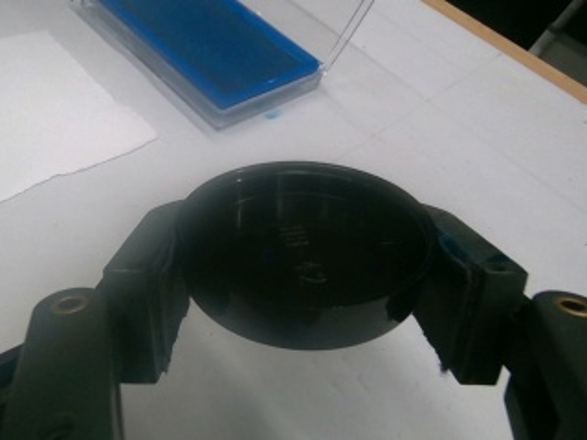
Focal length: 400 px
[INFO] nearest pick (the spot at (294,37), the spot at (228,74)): spot at (228,74)
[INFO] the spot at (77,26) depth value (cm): 23
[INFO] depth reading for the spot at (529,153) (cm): 29
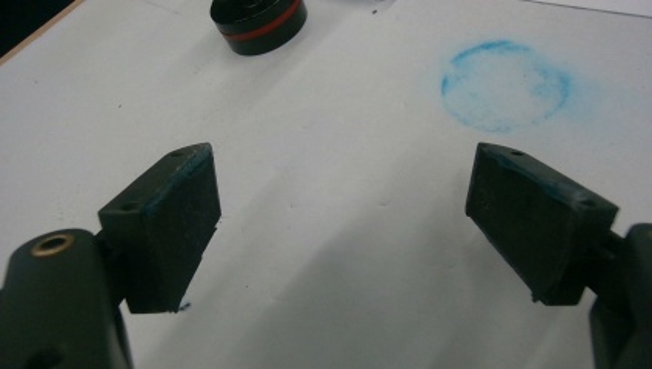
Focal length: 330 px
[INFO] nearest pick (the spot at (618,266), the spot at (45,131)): spot at (618,266)
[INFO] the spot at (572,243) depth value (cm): 7
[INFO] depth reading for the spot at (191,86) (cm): 20
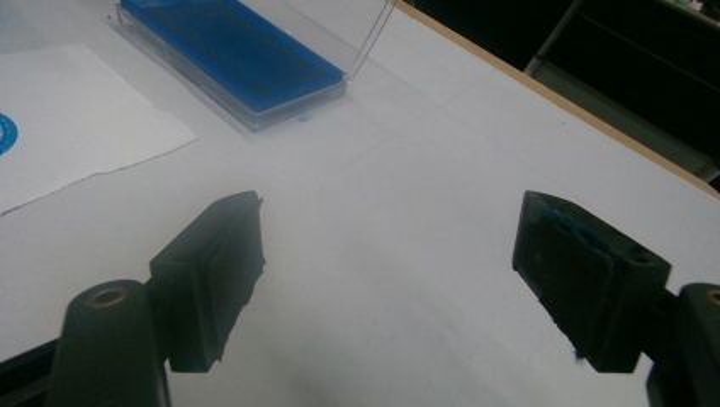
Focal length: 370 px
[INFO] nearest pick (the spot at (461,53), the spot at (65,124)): spot at (65,124)
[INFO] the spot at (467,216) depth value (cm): 22
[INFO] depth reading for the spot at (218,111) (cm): 22
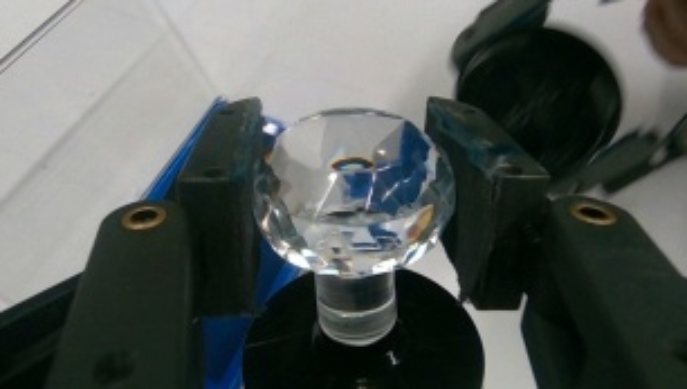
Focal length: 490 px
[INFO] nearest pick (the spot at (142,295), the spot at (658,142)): spot at (142,295)
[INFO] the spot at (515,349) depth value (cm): 21
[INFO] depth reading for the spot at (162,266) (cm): 7
